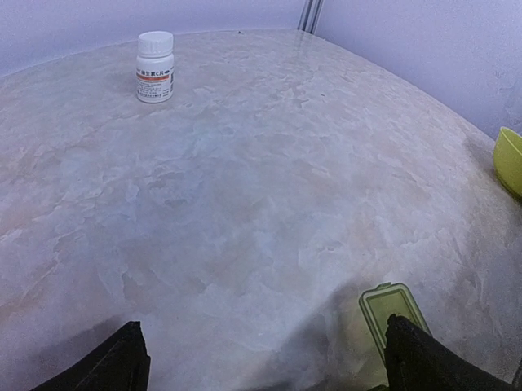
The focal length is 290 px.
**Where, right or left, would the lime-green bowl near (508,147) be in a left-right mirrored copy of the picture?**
left

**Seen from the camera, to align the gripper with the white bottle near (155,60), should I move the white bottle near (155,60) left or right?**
right

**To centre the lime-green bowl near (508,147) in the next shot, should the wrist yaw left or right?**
right

